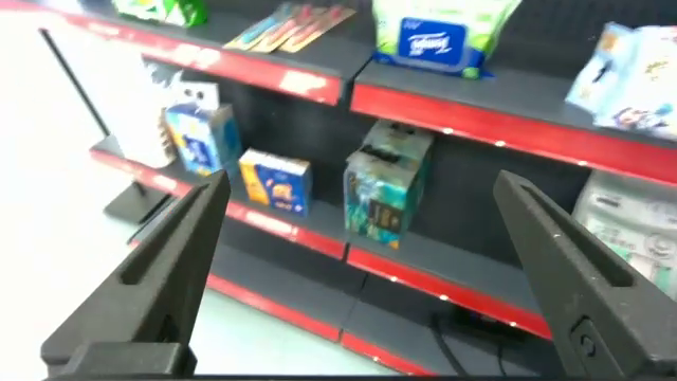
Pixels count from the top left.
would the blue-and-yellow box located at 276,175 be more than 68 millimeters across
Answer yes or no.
Yes
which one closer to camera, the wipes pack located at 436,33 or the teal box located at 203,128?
The wipes pack
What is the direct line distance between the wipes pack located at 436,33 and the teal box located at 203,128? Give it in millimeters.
528 millimeters
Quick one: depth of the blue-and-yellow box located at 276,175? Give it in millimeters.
744 millimeters
